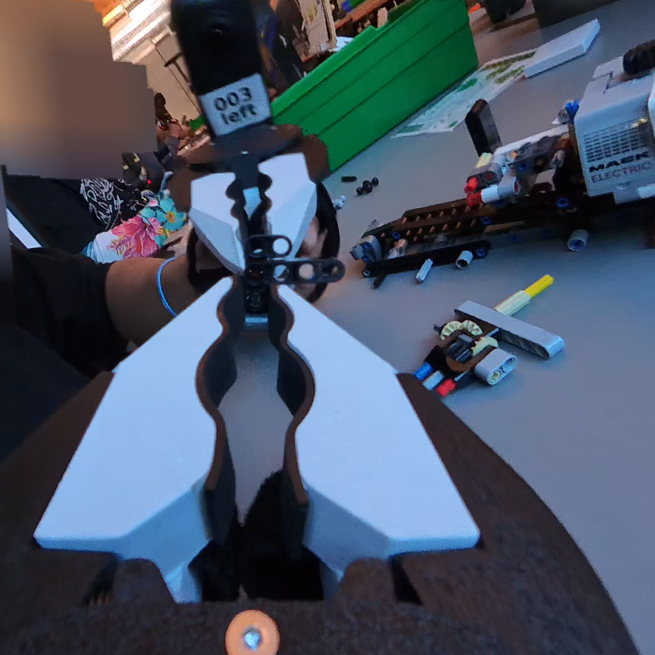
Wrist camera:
[request] Is it the point at 381,468 or the point at 283,316 that's closer to the camera?
[A] the point at 283,316
[B] the point at 381,468
[reply] [B] the point at 381,468
[request] Of the point at 409,559 and the point at 474,2, which one is farther from the camera?
[A] the point at 409,559
[B] the point at 474,2
[reply] [B] the point at 474,2
[request] Can you tell me whether the point at 89,539 or the point at 193,167 is closer to the camera?
[A] the point at 89,539
[B] the point at 193,167
[reply] [A] the point at 89,539
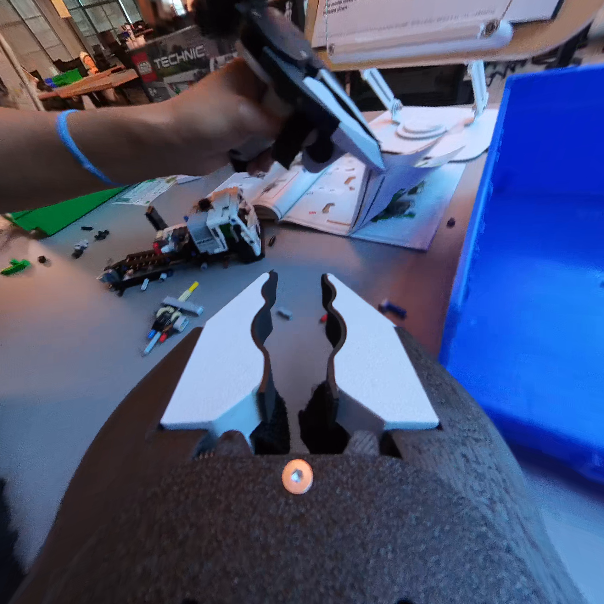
[request] Of the point at 509,132 and the point at 232,405, which one is farther from the camera?
[A] the point at 232,405
[B] the point at 509,132
[reply] [B] the point at 509,132
[request] Can you tell me whether the point at 20,396 or the point at 106,298 is closer to the camera?
[A] the point at 106,298
[B] the point at 20,396
[reply] [B] the point at 20,396
